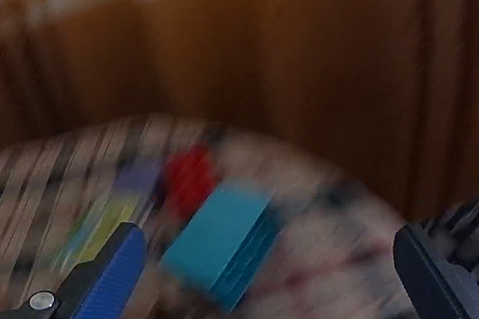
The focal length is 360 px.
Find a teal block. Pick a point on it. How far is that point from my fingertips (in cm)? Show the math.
Where the fingertips would meet: pixel (270, 229), depth: about 12.9 cm
Teal block: pixel (227, 247), depth: about 18.5 cm
Forward = object depth - fingertip depth = 18.5 - 12.9 = 5.6 cm
Right of the fingertips: about -2.3 cm
Down from the fingertips: about 2.7 cm
Distance = sqrt(forward^2 + right^2 + down^2) = sqrt(5.6^2 + (-2.3)^2 + 2.7^2) = 6.6 cm
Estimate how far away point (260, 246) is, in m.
0.202
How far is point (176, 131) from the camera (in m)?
0.350
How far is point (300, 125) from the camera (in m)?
0.462
